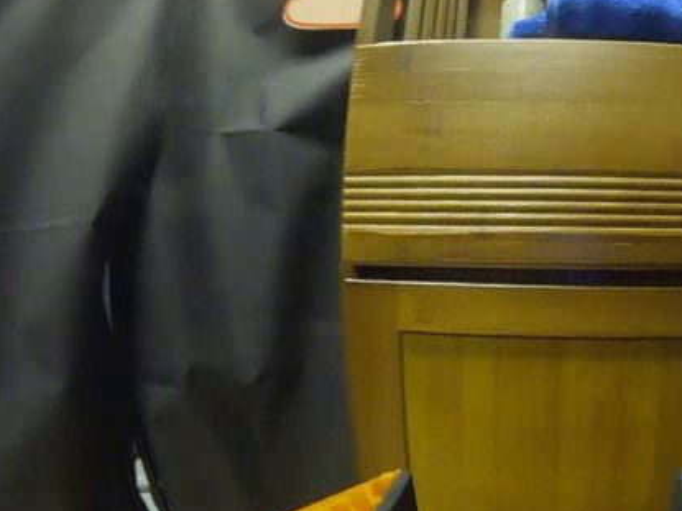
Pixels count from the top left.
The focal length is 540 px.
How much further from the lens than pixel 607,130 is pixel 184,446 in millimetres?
417mm, approximately.
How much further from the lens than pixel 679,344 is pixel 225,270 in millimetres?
434mm, approximately.
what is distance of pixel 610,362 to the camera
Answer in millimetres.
It's about 251mm away.
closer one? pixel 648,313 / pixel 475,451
The closer one is pixel 648,313.
